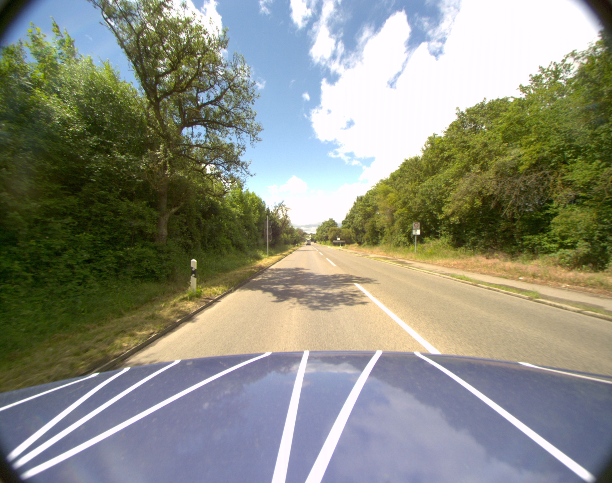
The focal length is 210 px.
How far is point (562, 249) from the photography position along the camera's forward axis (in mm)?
8742

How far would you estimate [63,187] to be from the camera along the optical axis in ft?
21.3

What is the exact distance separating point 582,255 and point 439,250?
28.0ft

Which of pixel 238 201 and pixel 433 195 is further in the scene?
pixel 238 201

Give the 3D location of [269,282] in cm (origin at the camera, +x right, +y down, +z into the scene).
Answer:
(-162, 166, 935)

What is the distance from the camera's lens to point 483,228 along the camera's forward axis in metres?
12.6

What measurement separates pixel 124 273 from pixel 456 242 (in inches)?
764

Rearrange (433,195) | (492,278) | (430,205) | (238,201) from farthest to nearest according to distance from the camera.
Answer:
(238,201) → (430,205) → (433,195) → (492,278)

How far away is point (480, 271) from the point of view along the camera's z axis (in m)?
10.6

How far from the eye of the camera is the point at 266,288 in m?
8.03

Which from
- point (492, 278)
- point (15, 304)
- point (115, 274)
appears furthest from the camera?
point (492, 278)

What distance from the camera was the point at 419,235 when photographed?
21.3 metres

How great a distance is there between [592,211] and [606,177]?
1.40 metres

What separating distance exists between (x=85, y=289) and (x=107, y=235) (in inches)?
79.8

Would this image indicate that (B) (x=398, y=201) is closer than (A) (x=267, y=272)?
No

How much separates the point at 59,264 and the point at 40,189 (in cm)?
211

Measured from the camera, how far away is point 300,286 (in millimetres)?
8010

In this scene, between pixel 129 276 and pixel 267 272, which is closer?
pixel 129 276

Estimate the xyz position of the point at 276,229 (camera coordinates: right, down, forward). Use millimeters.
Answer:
(-5676, -2650, 39174)

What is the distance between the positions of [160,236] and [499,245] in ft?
53.2

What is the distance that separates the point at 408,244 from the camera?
21757mm

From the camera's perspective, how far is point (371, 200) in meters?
32.5

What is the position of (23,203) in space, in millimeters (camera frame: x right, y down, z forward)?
(-7031, -997, 5327)
